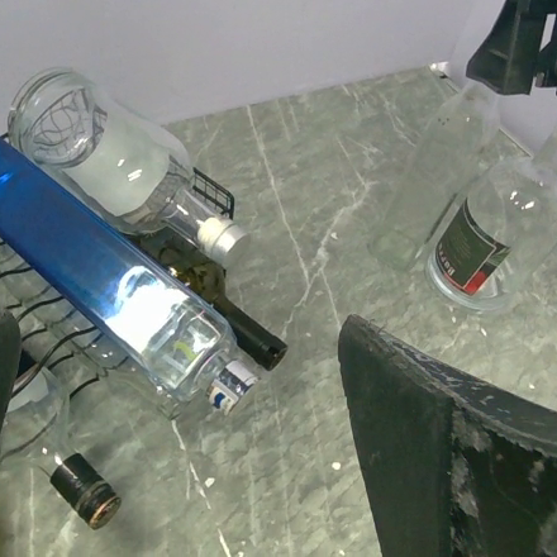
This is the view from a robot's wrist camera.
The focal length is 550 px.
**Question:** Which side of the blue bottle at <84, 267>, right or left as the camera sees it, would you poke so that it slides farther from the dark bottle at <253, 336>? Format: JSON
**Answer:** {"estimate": "right"}

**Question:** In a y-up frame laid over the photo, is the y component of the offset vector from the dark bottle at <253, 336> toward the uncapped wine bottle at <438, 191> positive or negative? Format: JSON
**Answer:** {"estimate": "positive"}

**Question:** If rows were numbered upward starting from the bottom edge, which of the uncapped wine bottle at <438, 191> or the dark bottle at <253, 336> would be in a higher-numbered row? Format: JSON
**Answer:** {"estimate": "the uncapped wine bottle"}

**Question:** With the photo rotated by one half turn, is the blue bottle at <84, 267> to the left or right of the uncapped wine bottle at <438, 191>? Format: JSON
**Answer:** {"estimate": "right"}

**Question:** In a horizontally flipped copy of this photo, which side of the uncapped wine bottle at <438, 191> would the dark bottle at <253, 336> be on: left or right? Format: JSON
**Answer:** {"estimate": "right"}

